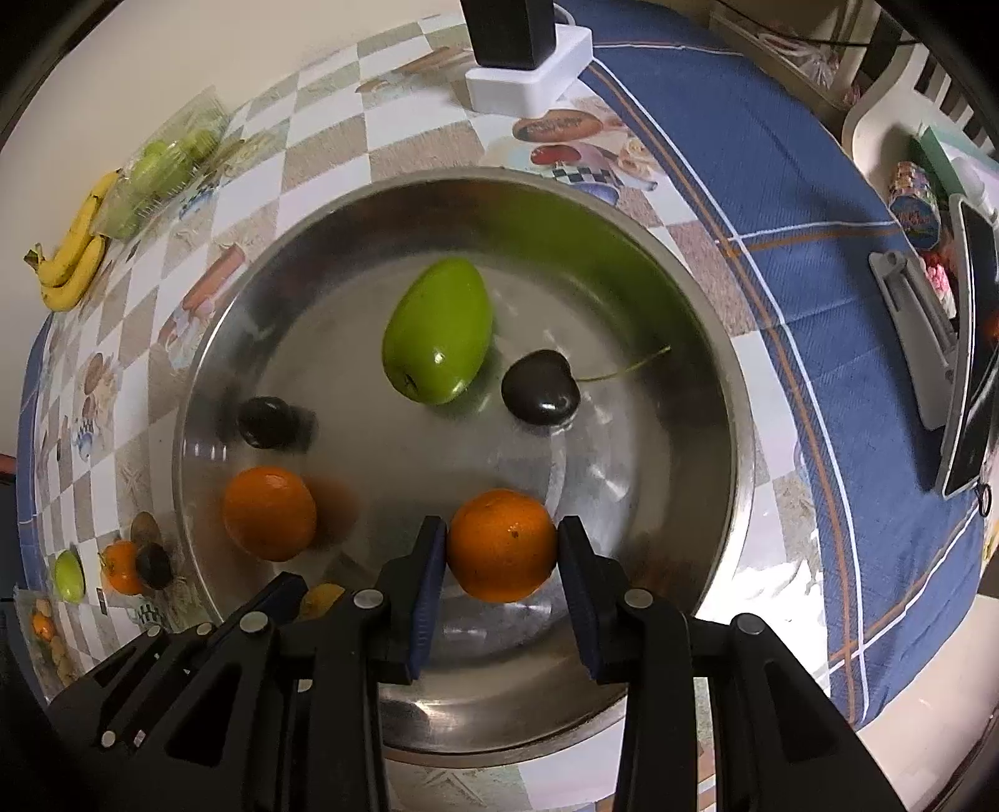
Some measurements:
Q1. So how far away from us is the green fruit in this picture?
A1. 121 millimetres.

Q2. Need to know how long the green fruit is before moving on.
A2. 53 millimetres.

